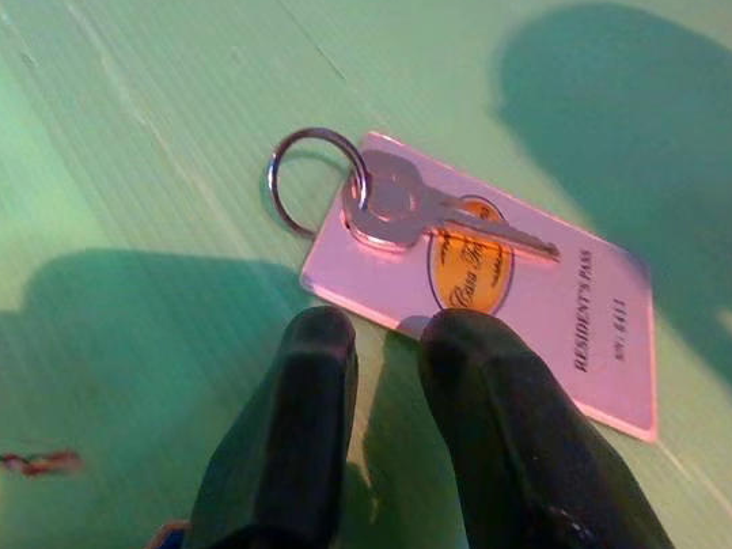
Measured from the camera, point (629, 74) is 192 millimeters away.
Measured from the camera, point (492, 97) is 162 millimeters away.
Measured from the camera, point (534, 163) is 154 millimeters away.
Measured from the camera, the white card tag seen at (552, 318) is 130 millimeters away.
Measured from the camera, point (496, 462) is 67 millimeters away.
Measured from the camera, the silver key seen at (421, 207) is 125 millimeters away.
